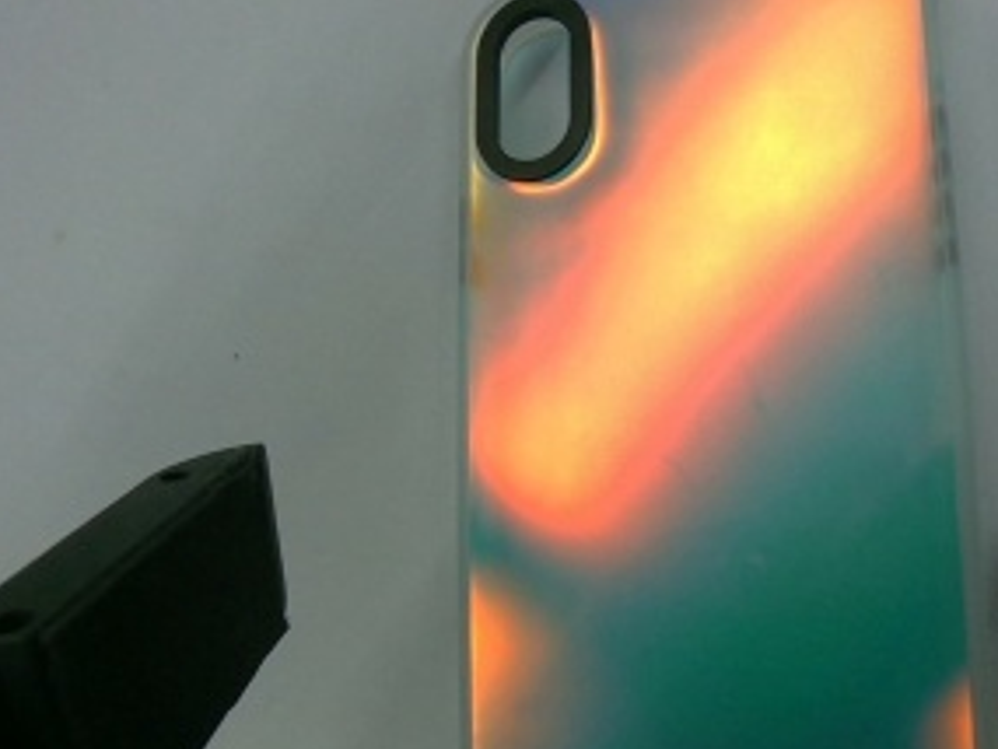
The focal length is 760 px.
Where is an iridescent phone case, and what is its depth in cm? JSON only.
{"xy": [716, 666], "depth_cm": 9.9}
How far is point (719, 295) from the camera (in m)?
0.12
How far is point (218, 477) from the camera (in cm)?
8.1
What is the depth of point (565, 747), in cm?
10.3
